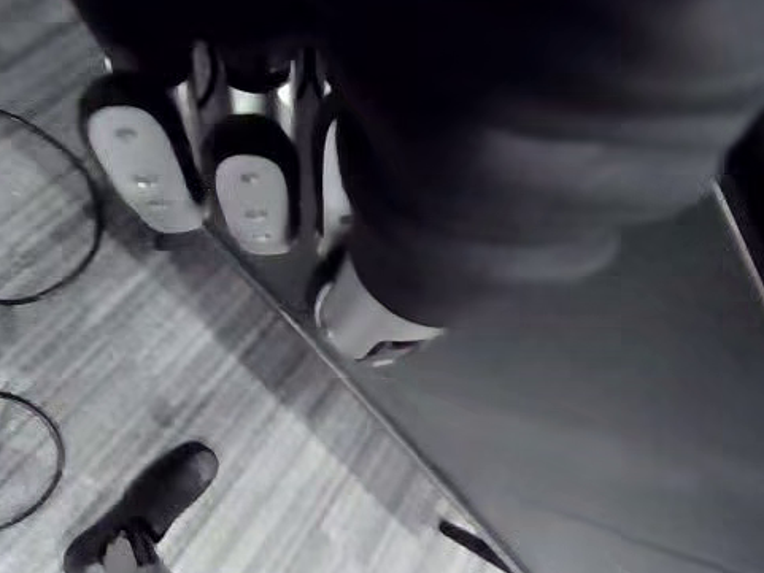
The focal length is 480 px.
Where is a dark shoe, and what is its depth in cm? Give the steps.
Location: (162, 492)
Edges: (122, 496), (161, 535)
Apparent span = sqrt((161 - 122)**2 + (535 - 496)**2) = 55 px
True span ~ 6.5 cm
Depth = focal length * true span / apparent span = 480 * 6.5 / 55 = 56.7 cm
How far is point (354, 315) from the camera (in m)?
0.092
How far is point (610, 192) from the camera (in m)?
0.061
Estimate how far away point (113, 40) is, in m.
0.080
